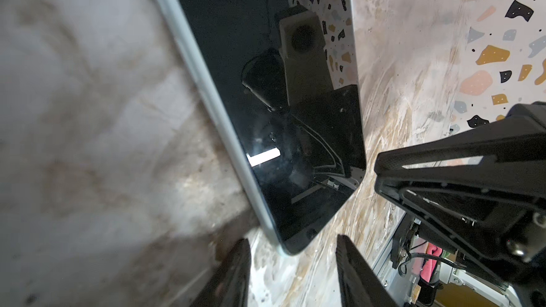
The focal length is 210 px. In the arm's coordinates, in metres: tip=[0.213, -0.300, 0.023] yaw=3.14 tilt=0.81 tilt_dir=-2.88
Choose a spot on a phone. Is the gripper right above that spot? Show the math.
Phone: at (279, 94)
Spot straight below the gripper: (276, 239)
Offset right in the image ≈ 0.007 m
Offset up in the image ≈ 0.064 m
Image right, in the arm's axes = (cos(yaw), sin(yaw)) = (cos(3.14), sin(3.14)) = (-1.000, 0.002)
Image up, in the arm's axes = (-sin(yaw), cos(yaw)) = (-0.002, -1.000)
Move = offset right × image right + offset up × image up = 0.007 × (-1.000, 0.002) + 0.064 × (-0.002, -1.000) = (-0.007, -0.064) m
Goal = tip + move = (0.213, -0.300) + (-0.007, -0.064) = (0.206, -0.364) m
Distance to move = √((-0.007)² + (-0.064)²) = 0.064 m
Lined up (within 0.02 m)? 0.064 ≥ 0.02, so no
